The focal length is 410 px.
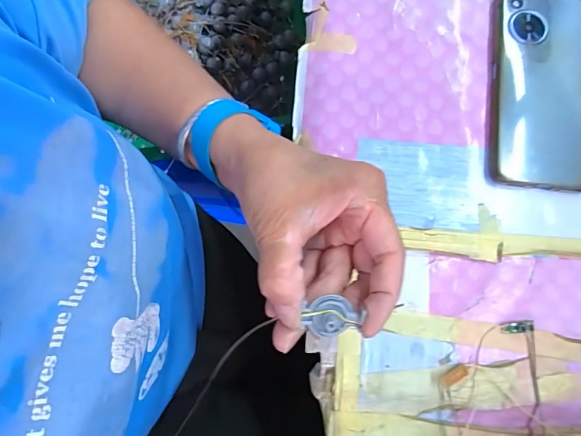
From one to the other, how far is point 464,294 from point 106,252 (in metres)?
0.237

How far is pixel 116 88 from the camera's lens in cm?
30.7

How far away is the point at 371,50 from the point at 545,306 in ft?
0.783

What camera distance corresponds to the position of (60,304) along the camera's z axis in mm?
228

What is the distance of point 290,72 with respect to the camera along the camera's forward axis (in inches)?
27.01

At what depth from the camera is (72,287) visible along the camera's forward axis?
22.7cm

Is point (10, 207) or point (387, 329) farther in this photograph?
point (387, 329)

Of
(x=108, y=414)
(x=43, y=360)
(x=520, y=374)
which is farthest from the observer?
(x=520, y=374)

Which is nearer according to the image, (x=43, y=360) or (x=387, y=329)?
(x=43, y=360)

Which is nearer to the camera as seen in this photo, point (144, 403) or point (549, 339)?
point (549, 339)

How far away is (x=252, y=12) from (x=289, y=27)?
7.1 cm

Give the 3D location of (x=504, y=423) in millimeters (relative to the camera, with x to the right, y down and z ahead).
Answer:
(151, 144, 281)

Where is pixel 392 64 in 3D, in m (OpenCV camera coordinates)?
(0.085, -0.126, 0.328)

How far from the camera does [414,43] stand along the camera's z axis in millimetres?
329

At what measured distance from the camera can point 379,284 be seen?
222 millimetres

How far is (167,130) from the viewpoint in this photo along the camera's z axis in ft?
1.013

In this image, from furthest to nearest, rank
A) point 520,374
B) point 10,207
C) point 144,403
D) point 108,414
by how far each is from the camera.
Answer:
1. point 144,403
2. point 520,374
3. point 108,414
4. point 10,207

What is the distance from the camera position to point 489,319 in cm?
28.5

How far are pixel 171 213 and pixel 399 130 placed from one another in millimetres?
184

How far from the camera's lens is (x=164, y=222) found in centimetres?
28.6

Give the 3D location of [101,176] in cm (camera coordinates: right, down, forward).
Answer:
(-10.5, -2.4, 23.9)

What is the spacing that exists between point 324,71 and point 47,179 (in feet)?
0.706

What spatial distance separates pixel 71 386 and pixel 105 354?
0.075ft
